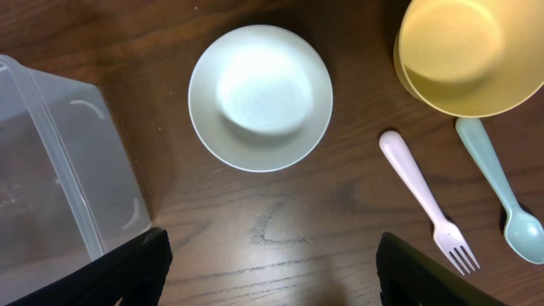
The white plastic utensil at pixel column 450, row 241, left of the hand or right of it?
I'm going with right.
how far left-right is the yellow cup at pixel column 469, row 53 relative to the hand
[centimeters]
18.3 centimeters to the right or so.
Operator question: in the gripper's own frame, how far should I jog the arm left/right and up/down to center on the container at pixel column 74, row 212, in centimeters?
In the gripper frame, pointing the fingers straight at the container at pixel column 74, row 212 calls for a shift of 14.0 centimeters to the left and 4.9 centimeters down.
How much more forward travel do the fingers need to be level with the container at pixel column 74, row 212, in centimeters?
8.7 centimeters or so.
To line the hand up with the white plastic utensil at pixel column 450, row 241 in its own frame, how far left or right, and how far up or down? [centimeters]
Shift 18.1 centimeters to the right and 12.5 centimeters down.
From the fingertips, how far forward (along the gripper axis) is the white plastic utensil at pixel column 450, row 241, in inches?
5.6 inches along the approach axis.
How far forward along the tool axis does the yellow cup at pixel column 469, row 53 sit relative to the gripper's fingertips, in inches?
Around 7.7 inches to go.
